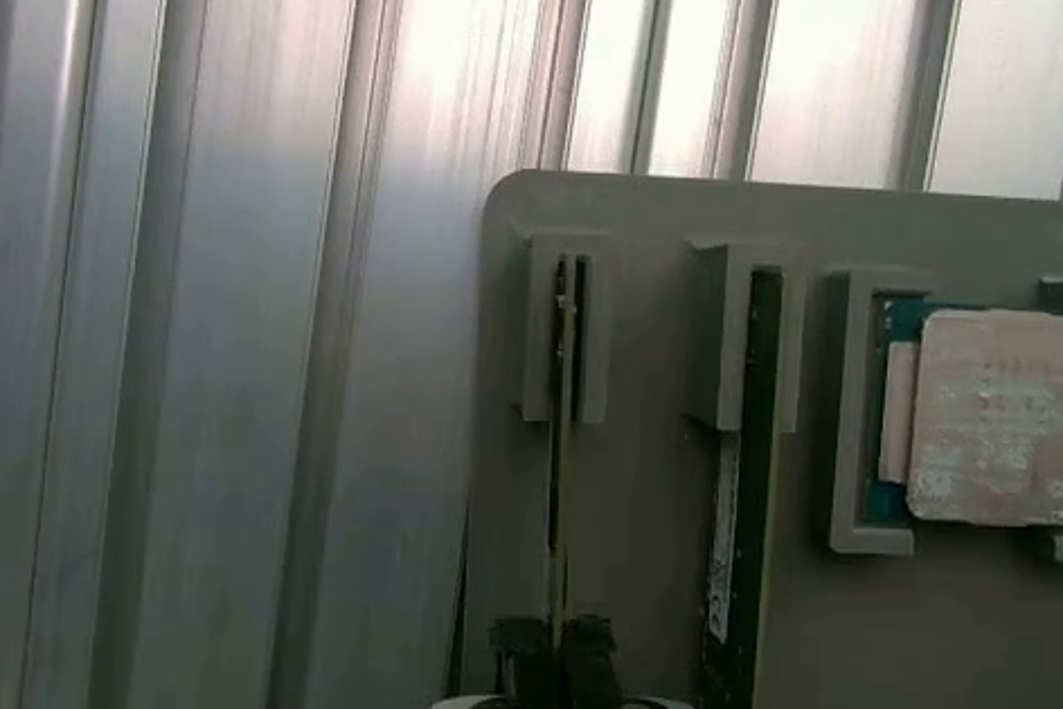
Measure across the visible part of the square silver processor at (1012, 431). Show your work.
True span ≈ 4.3 cm
Edge pixels: (1005, 524), (1023, 311)
Apparent span = √((1023 - 1005)² + (524 - 311)²) = 214 px
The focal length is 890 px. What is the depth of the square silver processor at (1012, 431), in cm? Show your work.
Distance from the camera = focal length · true span / apparent span = 890 · 4.3 / 214 = 17.9 cm
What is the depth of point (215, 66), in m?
0.189
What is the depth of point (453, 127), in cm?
19.0
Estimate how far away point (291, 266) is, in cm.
19.2
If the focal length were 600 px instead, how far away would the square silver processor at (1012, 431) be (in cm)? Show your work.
Distance from the camera = focal length · true span / apparent span = 600 · 4.3 / 214 = 12.1 cm
